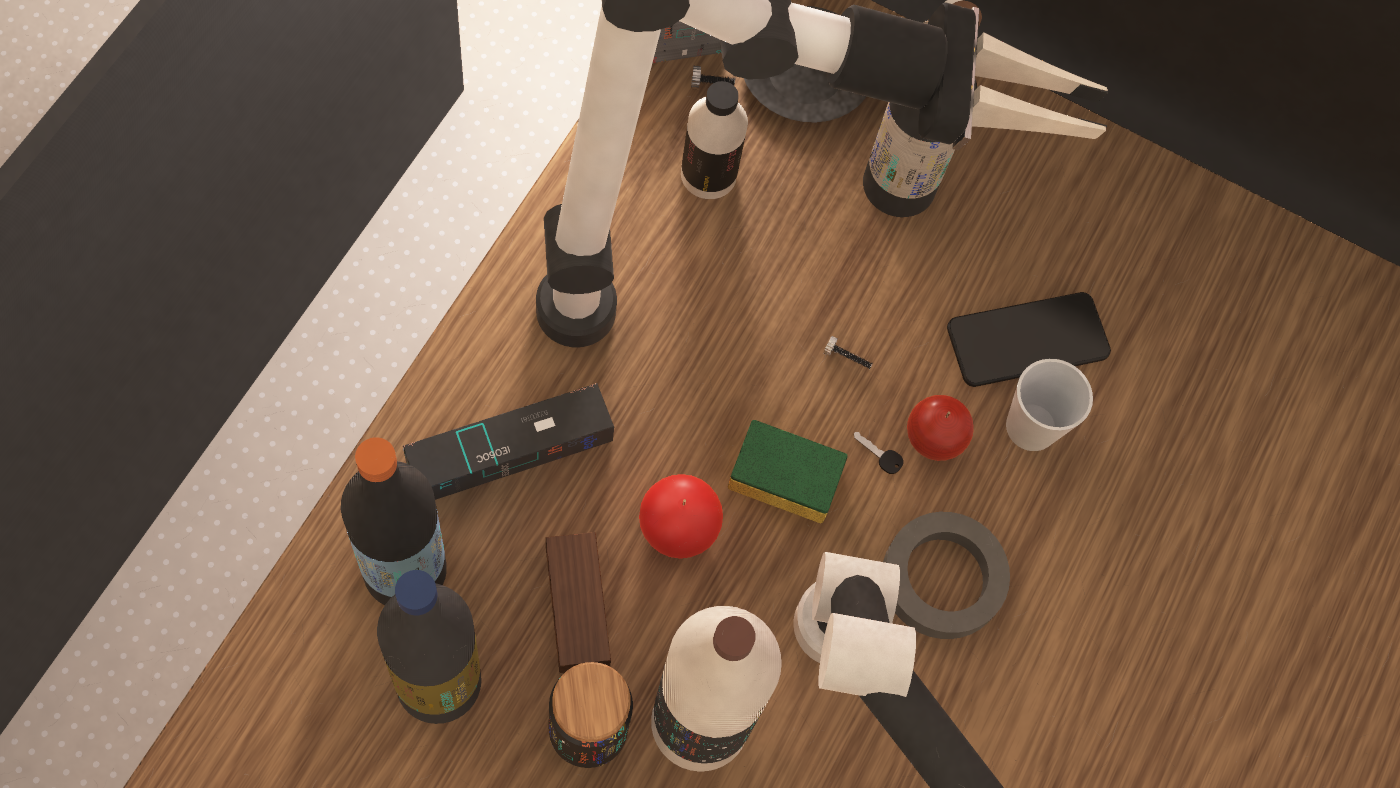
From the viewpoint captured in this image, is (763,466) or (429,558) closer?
(429,558)

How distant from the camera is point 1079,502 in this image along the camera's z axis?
1675 millimetres

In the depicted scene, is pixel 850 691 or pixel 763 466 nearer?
pixel 850 691

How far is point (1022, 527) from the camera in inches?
65.39

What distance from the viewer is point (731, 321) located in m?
1.717

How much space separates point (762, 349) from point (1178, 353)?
0.417 m

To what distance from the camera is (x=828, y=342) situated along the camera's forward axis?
5.565 ft

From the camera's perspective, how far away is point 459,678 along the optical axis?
1.427 metres

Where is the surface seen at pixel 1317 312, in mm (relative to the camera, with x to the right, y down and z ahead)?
(626, -83, 1774)

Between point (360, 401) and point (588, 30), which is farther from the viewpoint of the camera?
point (588, 30)

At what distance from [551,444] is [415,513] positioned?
0.235m

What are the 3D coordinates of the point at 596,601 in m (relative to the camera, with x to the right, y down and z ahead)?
(-0.093, 0.186, 1.572)

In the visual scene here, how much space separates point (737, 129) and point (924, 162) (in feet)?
0.596

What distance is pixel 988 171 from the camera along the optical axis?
180.5cm

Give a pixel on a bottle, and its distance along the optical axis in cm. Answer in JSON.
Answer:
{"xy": [430, 649], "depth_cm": 135.2}

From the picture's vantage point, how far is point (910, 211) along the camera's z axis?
69.53 inches

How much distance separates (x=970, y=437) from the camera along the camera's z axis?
164.7 centimetres

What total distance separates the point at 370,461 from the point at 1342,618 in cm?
93.3
